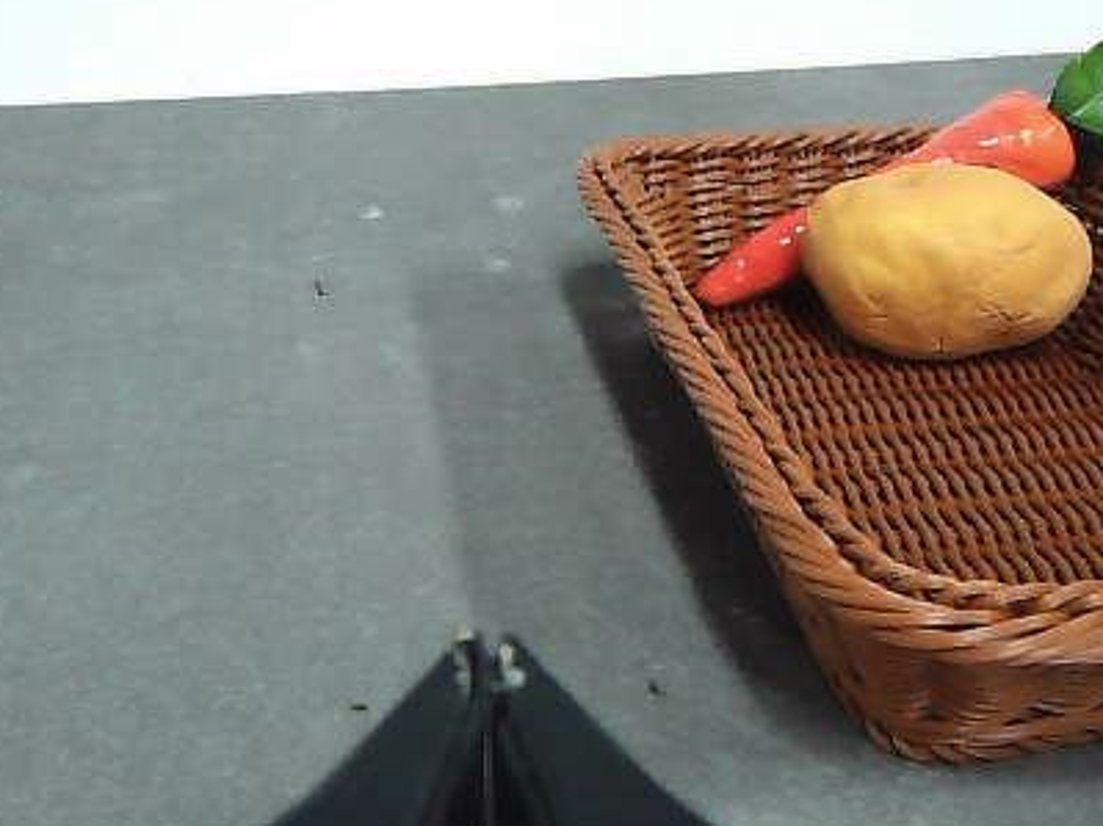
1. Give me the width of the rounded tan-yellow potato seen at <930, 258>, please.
about 0.089 meters
